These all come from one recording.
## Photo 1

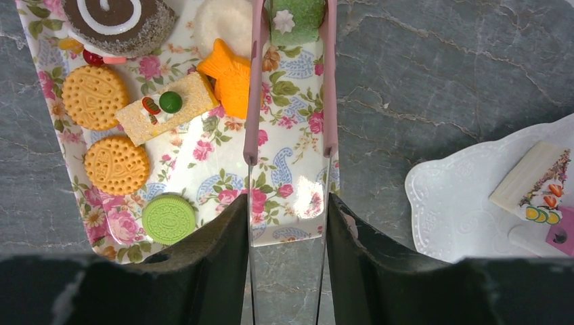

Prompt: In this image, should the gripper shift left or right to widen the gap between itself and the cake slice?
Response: Left.

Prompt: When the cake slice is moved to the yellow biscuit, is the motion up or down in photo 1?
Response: Up.

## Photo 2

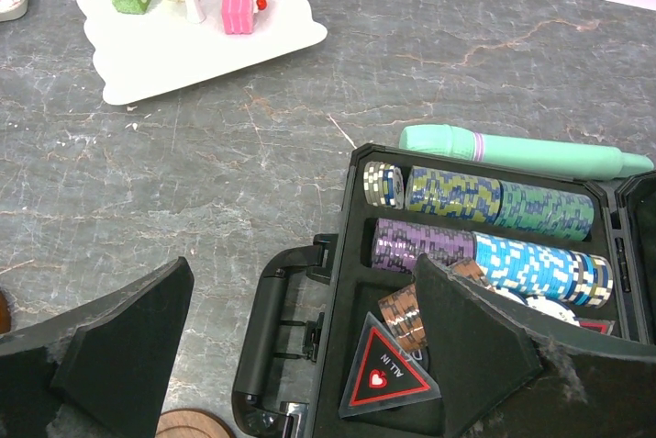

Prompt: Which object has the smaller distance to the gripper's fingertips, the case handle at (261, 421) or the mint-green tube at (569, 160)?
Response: The case handle.

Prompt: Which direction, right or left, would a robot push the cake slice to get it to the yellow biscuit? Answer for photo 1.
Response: Left.

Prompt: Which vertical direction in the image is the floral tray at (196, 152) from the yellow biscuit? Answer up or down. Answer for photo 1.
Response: Down.

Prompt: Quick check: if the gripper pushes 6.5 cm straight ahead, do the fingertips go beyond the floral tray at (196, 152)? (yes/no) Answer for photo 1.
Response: No.

